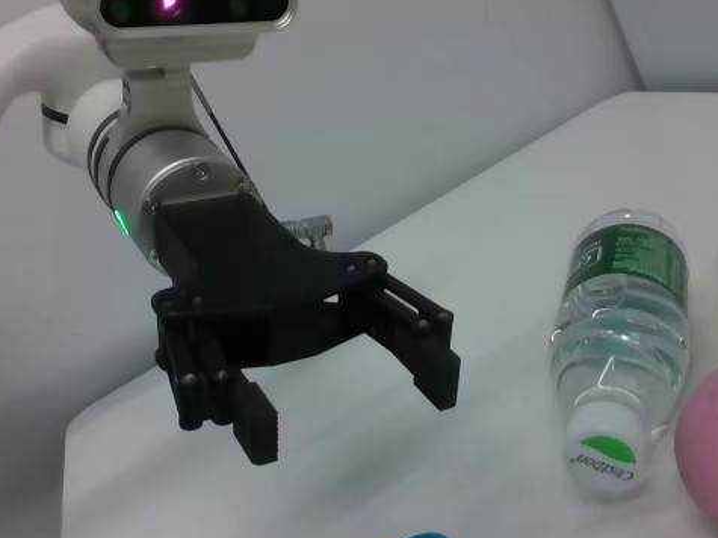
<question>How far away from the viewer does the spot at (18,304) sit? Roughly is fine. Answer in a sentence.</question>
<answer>The distance between the lens and the spot at (18,304) is 31 in.</answer>
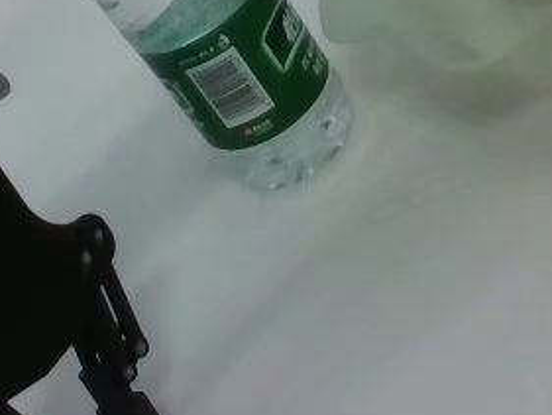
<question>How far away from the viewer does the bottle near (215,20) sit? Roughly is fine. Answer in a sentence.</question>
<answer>The distance between the lens and the bottle near (215,20) is 17 in.</answer>
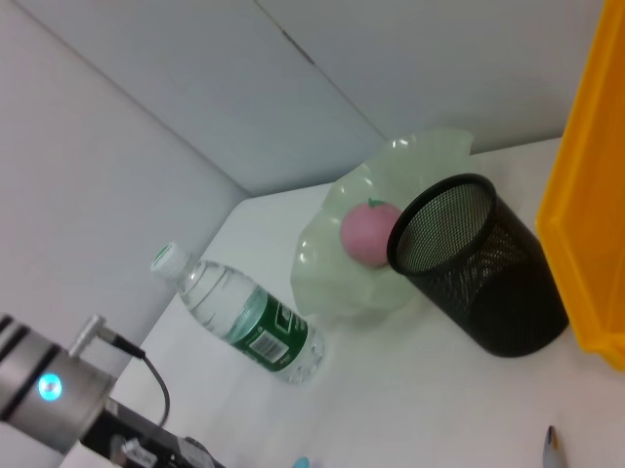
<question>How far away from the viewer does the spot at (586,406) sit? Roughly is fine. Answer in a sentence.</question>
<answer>The distance between the lens and the spot at (586,406) is 14 in.</answer>
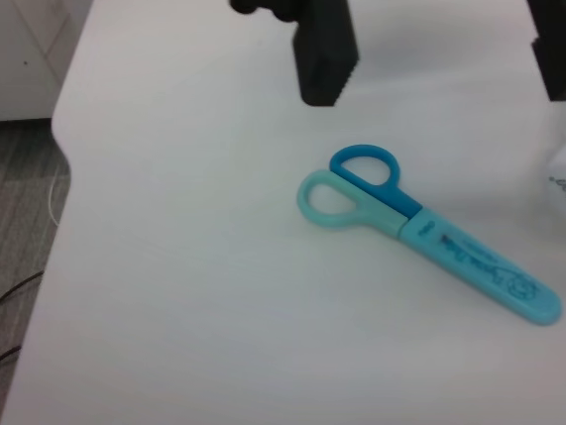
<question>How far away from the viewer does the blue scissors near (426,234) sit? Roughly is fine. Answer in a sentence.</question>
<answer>The distance between the lens and the blue scissors near (426,234) is 10 in.</answer>
